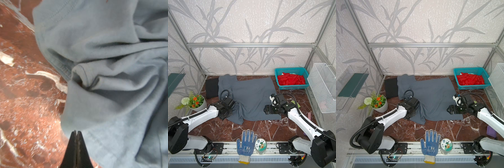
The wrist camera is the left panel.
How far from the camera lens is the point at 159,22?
0.101m

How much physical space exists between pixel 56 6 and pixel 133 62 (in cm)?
10.3

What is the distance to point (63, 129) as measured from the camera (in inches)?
4.88

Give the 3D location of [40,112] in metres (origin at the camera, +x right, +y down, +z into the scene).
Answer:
(-0.063, 0.037, 0.129)

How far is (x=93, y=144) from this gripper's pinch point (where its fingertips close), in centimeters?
5.8

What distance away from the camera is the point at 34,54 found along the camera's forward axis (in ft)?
0.389

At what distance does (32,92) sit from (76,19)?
10.3 centimetres

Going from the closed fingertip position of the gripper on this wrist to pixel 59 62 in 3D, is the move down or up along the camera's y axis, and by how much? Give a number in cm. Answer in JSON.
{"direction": "up", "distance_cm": 7.5}

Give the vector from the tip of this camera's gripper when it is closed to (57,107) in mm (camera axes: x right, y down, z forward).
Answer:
(-29, -20, 36)

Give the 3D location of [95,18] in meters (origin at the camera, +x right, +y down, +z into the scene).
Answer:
(0.012, -0.065, 0.101)

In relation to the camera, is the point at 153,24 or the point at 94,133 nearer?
the point at 153,24

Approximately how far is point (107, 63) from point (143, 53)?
0.037 metres

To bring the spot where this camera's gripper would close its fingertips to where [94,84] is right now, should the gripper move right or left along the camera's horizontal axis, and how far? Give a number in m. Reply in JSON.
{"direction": "right", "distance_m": 0.020}

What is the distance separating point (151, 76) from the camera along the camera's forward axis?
0.384 feet

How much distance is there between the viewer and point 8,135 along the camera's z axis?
0.131 m

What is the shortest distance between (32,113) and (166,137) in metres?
0.166

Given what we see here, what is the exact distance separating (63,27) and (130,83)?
0.096m

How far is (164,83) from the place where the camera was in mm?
120

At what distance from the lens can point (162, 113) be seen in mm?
122

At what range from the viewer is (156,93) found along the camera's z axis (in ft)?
0.401

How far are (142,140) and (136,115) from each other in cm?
3.4

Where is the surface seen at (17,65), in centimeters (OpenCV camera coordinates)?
(-9.0, -2.3, 11.9)

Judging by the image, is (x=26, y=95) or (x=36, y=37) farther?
(x=26, y=95)

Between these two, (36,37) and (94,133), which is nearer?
(36,37)

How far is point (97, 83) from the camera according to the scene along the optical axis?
0.108 metres
